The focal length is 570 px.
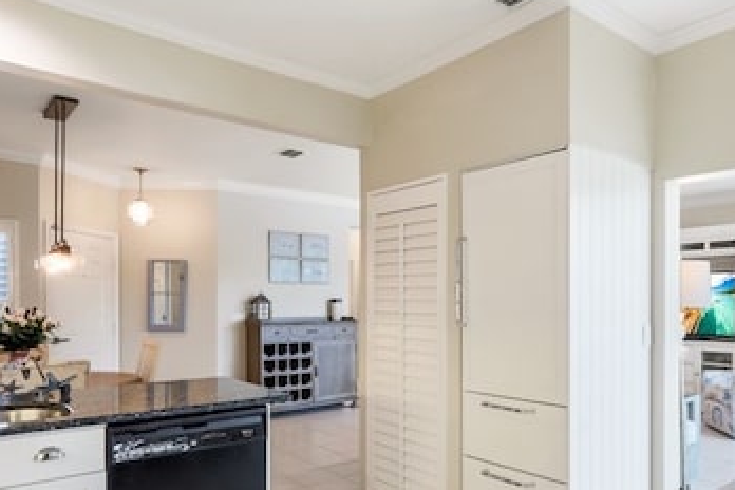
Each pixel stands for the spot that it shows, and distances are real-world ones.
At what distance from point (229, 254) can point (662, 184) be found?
5163mm

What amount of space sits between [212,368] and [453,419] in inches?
168

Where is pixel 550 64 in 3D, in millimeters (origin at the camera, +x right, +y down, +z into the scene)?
(855, -823, 2622)

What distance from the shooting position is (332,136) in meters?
3.73

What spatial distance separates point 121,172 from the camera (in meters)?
6.81

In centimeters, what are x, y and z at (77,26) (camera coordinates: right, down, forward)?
(-126, -96, 309)

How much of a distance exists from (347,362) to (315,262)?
133 centimetres

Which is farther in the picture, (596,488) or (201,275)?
(201,275)

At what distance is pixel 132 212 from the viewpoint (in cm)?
600

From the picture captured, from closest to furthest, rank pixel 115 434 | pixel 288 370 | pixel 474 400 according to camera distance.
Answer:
pixel 115 434 → pixel 474 400 → pixel 288 370

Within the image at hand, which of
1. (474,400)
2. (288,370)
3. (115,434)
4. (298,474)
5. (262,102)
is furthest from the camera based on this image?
(288,370)

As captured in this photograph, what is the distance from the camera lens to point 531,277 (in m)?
2.60

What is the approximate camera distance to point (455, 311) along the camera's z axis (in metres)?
3.04

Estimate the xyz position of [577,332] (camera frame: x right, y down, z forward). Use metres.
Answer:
(0.95, 0.39, 2.40)

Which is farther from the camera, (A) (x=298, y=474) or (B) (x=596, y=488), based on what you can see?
(A) (x=298, y=474)

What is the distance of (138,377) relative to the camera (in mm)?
5039

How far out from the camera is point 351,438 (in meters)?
5.59

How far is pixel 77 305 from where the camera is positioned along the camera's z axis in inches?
255

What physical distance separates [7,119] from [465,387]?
4.13m

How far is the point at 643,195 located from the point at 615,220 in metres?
0.31

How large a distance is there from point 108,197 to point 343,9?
4827 mm

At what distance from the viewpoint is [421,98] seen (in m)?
3.45

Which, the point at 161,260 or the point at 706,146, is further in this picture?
the point at 161,260
